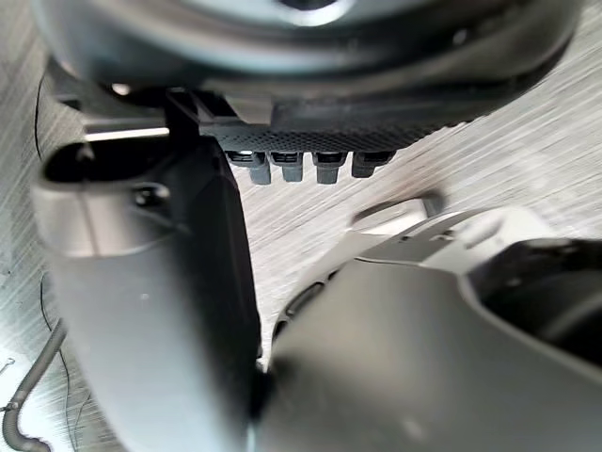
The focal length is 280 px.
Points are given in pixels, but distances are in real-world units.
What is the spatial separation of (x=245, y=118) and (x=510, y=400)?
7.8 cm

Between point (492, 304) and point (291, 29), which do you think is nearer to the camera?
point (291, 29)

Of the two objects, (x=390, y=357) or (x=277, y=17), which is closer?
(x=277, y=17)

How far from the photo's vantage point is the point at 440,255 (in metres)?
0.15

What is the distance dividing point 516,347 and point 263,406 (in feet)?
0.19

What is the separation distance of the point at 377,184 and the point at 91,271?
0.62m

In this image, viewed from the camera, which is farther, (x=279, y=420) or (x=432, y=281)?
(x=432, y=281)

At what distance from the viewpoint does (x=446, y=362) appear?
90 mm

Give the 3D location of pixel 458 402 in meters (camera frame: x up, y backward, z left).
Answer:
(-0.035, -0.058, -0.031)

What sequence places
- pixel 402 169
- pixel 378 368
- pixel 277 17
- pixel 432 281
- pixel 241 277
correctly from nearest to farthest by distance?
pixel 277 17 < pixel 241 277 < pixel 378 368 < pixel 432 281 < pixel 402 169

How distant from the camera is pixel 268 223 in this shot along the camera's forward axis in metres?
0.75

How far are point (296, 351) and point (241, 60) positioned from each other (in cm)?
6.5

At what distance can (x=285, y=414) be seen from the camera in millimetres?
65

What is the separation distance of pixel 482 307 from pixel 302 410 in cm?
5.2

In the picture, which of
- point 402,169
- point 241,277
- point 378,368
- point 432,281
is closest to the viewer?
point 241,277

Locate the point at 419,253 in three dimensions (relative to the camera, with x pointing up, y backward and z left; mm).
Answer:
(-14, -160, -63)

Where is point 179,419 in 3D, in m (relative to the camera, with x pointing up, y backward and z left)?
(-0.040, -0.059, 0.027)

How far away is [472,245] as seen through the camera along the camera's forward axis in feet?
0.56

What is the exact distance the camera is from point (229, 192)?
0.201ft

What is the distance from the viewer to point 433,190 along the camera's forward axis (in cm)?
58.0

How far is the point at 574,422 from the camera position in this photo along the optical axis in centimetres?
4.8

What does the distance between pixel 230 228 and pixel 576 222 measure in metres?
0.66

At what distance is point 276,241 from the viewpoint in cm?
75.6
